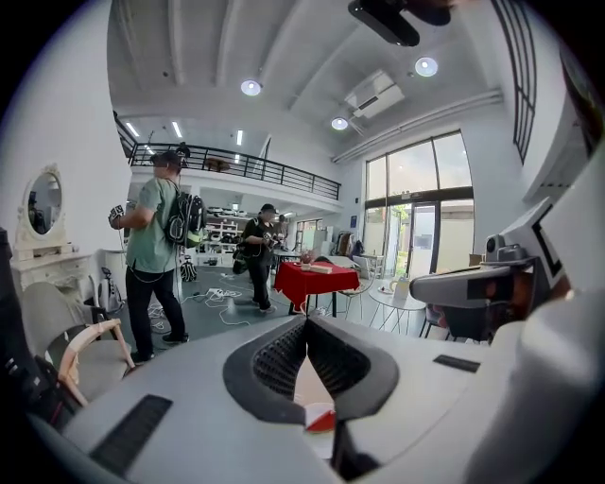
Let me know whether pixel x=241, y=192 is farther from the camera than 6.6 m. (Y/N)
N.
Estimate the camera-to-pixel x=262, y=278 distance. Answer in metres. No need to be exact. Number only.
1.9
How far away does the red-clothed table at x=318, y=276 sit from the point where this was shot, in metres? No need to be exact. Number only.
1.4
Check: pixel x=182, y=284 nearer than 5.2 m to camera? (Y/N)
Y.
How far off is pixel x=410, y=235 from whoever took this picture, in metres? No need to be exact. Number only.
3.4
